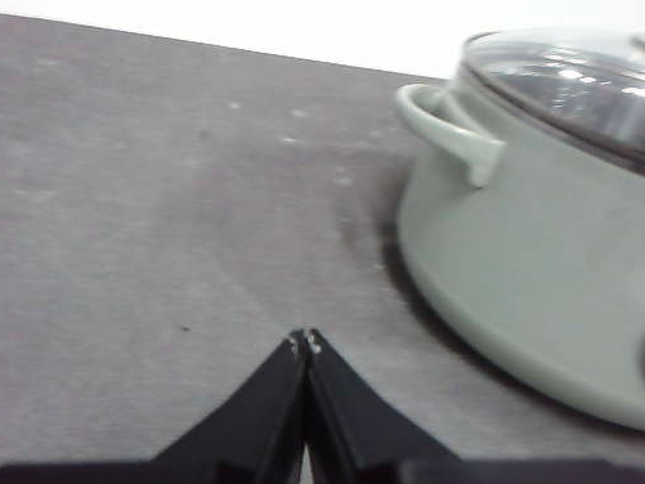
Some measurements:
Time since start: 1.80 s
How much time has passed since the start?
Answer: 1.80 s
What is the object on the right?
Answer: It is a pale green cooking pot or slow cooker with a clear lid.
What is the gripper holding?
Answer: Nothing
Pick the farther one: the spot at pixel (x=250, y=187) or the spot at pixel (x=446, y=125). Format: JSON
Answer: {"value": "spot at pixel (x=250, y=187)"}
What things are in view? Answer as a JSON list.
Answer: ["pale green pot", "clear lid", "grey surface", "black gripper"]
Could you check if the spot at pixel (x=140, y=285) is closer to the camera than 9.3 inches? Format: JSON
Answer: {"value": false}
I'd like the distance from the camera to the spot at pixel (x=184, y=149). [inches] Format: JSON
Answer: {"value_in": 18.6}
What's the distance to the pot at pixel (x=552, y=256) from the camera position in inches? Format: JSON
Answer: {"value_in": 10.5}
